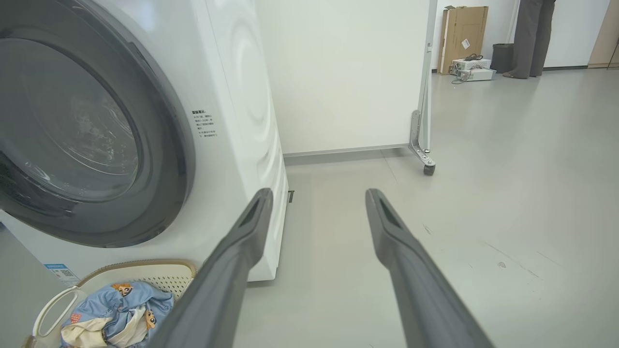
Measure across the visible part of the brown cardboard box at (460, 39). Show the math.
Physical size ≈ 41.1 cm
Edge pixels: (441, 38), (482, 42)
Size in pixels = √((482 - 441)² + (42 - 38)²) = 41 px
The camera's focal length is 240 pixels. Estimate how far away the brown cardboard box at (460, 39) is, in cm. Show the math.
Distance = focal length · physical size / size in pixels = 240 · 41.1 / 41 = 240.6 cm
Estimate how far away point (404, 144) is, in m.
1.062
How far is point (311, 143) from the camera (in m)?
1.053
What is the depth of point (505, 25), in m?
2.213
